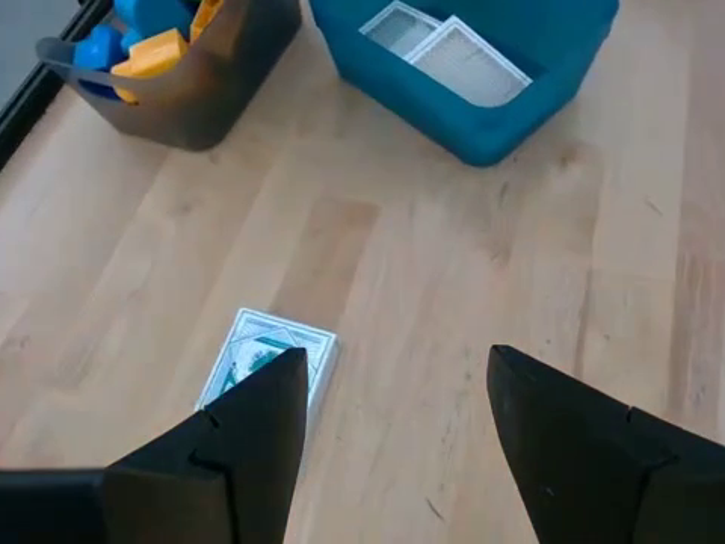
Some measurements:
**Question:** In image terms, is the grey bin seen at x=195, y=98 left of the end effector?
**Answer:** yes

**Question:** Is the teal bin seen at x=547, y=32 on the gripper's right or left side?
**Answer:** right

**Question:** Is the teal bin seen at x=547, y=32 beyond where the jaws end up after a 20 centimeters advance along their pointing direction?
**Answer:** yes

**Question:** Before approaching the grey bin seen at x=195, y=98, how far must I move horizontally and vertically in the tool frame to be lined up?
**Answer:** left 4.8 inches and up 2.2 inches

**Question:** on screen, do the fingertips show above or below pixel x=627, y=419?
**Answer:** above

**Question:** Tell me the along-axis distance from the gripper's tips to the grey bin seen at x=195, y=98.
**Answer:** roughly 11.1 inches

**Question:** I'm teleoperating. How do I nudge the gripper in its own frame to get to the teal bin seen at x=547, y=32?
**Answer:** right 5.2 inches, up 4.0 inches and forward 11.5 inches

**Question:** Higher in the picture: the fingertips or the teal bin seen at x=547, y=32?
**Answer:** the teal bin seen at x=547, y=32

